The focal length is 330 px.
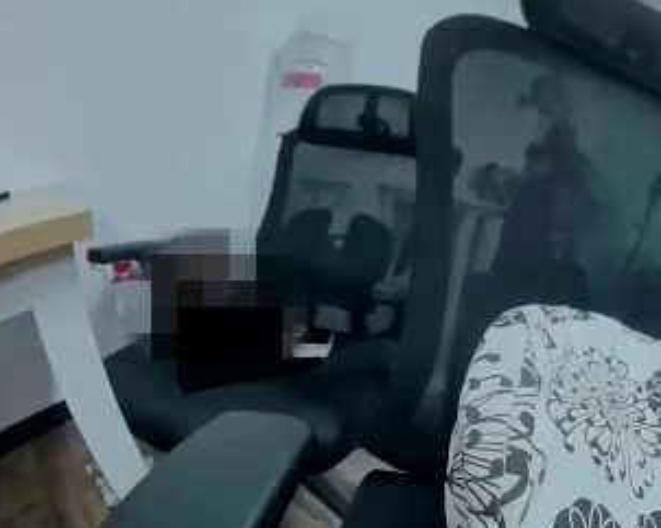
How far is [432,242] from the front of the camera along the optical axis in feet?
1.068

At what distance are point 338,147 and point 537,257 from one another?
2.389 ft

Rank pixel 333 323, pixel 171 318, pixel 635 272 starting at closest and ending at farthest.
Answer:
pixel 635 272 → pixel 171 318 → pixel 333 323

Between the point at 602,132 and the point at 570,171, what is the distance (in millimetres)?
65

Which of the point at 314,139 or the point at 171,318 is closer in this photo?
the point at 171,318

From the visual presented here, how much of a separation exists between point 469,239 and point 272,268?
2.305ft

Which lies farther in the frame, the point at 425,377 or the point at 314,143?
the point at 314,143

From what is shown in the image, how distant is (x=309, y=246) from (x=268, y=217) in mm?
148

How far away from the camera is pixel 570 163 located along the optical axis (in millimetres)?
293

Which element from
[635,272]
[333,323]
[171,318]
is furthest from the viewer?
[333,323]

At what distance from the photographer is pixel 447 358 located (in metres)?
0.313

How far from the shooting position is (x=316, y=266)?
0.912 metres

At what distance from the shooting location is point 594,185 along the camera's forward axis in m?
0.283

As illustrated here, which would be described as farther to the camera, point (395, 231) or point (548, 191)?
point (395, 231)

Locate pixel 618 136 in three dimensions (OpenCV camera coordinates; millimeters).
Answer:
(283, -166, 279)

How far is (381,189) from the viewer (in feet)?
2.870

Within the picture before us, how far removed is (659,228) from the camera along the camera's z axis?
252 mm

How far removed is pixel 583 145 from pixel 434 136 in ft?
0.510

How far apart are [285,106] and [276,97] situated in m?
0.056

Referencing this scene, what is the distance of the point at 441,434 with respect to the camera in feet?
1.017

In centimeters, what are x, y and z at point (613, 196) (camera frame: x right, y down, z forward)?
(27.9, -9.6, 27.4)

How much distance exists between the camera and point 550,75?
0.305 metres

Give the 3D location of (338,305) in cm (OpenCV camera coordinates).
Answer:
(1.7, 10.5, 88.6)
